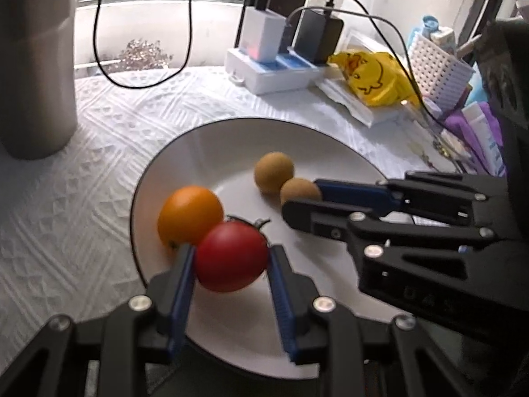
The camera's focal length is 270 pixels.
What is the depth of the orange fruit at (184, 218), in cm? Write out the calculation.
Actual span ≈ 3.6 cm
Opposite edges: (161, 241), (213, 192)
Span in pixels = √((213 - 161)² + (241 - 192)²) = 71 px
Depth = focal length · actual span / span in pixels = 270 · 3.6 / 71 = 13.7 cm
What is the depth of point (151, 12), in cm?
138.8
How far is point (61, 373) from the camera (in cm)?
4.6
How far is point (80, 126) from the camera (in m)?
0.20
